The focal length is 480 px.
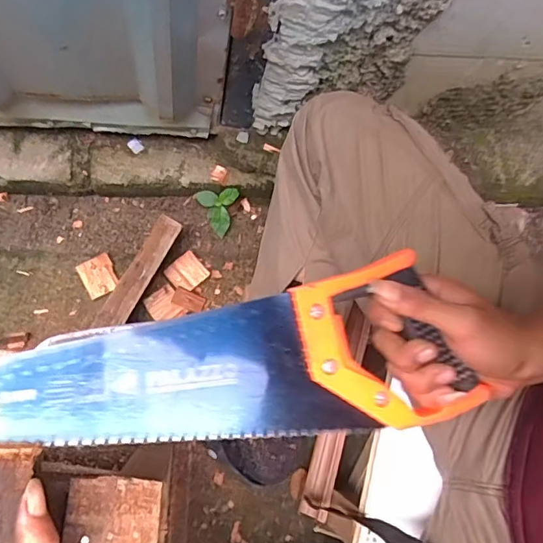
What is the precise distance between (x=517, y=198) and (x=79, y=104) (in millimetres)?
744

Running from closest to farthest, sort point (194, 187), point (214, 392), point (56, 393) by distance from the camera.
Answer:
point (56, 393)
point (214, 392)
point (194, 187)

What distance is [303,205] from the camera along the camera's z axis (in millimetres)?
583

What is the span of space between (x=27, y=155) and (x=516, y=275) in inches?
27.62

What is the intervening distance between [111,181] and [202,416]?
1.779ft

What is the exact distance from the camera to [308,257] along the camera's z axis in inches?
23.25

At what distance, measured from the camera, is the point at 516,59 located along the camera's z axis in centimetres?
66.0

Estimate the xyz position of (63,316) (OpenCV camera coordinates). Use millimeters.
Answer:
(-330, 69, 735)

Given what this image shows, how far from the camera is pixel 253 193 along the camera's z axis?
0.821 meters

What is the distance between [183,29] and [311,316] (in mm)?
401

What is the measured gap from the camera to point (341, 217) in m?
0.555

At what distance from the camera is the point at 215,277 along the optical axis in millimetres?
788

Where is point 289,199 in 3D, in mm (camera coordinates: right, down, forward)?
(19, -92, 600)

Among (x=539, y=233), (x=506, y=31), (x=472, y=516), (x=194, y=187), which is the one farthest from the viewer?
(x=539, y=233)

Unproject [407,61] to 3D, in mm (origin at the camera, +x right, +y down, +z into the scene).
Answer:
(177, -281, 640)

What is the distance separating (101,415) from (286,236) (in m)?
0.359

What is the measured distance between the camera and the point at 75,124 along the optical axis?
71.0 cm

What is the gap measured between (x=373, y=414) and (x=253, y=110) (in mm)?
514

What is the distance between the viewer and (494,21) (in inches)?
23.09

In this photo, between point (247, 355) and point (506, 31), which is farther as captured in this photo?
point (506, 31)

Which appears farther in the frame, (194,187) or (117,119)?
(194,187)

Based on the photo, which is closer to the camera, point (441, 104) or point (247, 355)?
point (247, 355)

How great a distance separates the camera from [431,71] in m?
0.668
